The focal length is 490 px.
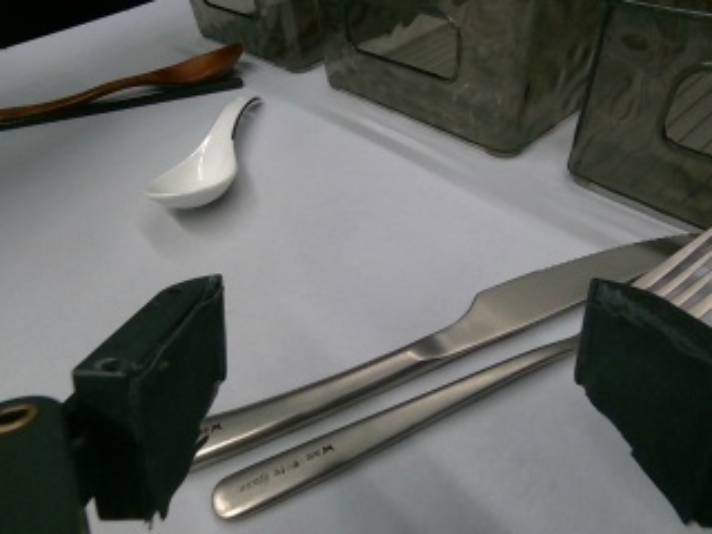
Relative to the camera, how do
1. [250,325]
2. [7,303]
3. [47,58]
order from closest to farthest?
[250,325], [7,303], [47,58]

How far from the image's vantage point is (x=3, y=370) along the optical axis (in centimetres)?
18.9

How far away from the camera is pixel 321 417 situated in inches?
6.18

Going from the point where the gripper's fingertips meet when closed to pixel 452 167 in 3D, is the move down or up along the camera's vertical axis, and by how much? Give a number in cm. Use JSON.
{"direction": "up", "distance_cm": 5.6}

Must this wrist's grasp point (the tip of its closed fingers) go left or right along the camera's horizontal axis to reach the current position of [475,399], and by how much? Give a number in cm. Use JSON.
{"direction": "right", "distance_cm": 2.9}

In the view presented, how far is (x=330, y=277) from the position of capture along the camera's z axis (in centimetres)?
20.1

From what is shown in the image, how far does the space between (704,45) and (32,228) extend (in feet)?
1.009

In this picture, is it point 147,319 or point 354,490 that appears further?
point 354,490

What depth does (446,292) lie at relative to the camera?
187 mm

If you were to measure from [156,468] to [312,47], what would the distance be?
1.091 ft

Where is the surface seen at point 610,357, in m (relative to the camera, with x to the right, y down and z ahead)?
(0.045, 0.016, 0.085)

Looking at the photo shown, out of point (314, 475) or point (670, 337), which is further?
point (314, 475)

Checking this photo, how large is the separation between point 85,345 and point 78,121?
0.218m

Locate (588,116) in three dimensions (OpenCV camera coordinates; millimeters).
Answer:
(98, -63, 203)

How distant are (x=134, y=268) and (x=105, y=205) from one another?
0.062 meters

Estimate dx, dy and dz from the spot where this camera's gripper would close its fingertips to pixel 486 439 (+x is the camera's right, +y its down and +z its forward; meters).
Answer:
(0.031, 0.045, 0.032)

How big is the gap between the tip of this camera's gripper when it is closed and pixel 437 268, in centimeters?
8.8

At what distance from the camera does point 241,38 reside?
1.247 feet

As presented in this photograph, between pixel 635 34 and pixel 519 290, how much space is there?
0.100m

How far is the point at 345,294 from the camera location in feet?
0.633

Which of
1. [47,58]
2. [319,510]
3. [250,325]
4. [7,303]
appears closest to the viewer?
[319,510]

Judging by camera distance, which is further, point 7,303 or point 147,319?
point 7,303

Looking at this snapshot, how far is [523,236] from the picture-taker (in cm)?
20.3

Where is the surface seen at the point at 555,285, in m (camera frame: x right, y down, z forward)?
(0.073, 0.007, 0.177)

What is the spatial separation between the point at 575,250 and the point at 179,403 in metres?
0.169

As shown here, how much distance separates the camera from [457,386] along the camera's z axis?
6.06 inches

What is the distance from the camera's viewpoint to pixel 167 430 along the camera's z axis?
7.0cm
